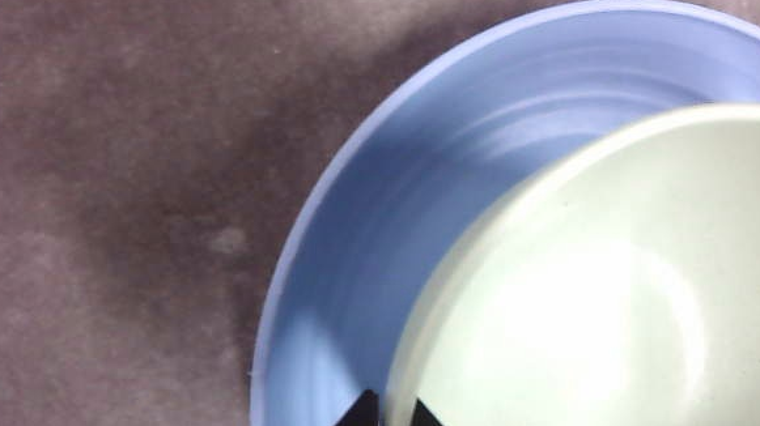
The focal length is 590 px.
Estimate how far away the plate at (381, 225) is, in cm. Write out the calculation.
Physical size ~ 15.2 cm
Edges: (255, 347), (714, 11)
Size in the image = sqrt((714 - 255)**2 + (347 - 11)**2) = 569 px
Distance = focal length * physical size / size in the image = 590 * 15.2 / 569 = 15.8 cm
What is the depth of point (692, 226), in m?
0.136
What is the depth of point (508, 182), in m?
0.172
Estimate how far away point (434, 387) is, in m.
0.125
